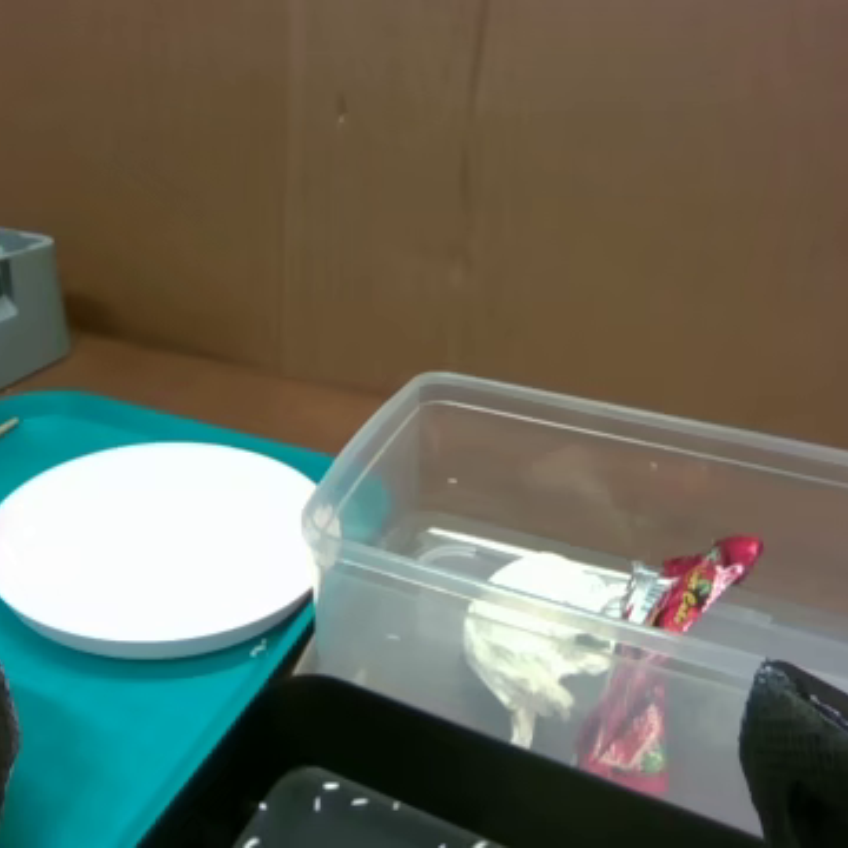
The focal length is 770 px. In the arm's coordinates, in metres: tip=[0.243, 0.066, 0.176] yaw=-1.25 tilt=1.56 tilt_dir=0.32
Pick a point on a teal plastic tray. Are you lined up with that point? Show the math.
Teal plastic tray: pixel (128, 719)
Going straight down, the gripper lands: below the picture
Error right in the picture ≈ -0.089 m
Error up in the picture ≈ 0.162 m
Picture right, in the arm's axes = (cos(yaw), sin(yaw)) = (cos(-1.25), sin(-1.25)) = (0.315, -0.949)
Picture up, in the arm's axes = (-sin(yaw), cos(yaw)) = (0.949, 0.315)
Move = error right × picture right + error up × picture up = -0.089 × (0.315, -0.949) + 0.162 × (0.949, 0.315) = (0.126, 0.135) m
New position = tip + move = (0.243, 0.066) + (0.126, 0.135) = (0.369, 0.201) m
Length of the move = √(0.126² + 0.135²) = 0.185 m
Lined up (within 0.02 m)? 0.185 ≥ 0.02, so no
